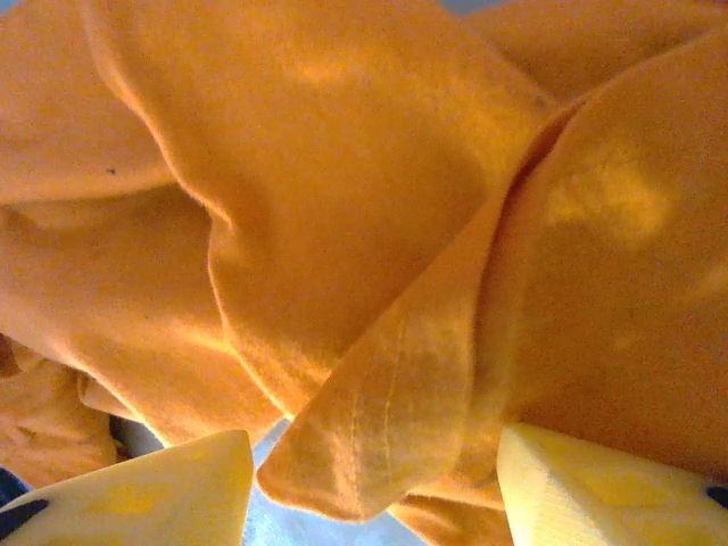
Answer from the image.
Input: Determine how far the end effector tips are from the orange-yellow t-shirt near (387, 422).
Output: 1.3 centimeters
